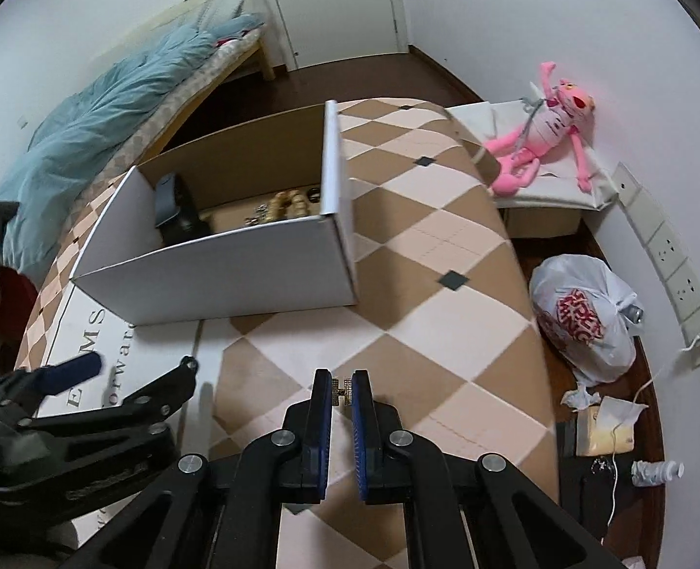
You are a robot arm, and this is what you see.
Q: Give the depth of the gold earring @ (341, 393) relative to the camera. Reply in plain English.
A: Around 4.8 inches.
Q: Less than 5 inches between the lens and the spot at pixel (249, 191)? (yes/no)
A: No
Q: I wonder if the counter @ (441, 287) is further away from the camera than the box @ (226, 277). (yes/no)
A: Yes
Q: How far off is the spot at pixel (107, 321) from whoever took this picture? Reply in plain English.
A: I'd estimate 7.8 inches.
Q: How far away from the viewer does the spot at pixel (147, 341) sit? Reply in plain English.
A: Roughly 7.1 inches from the viewpoint.
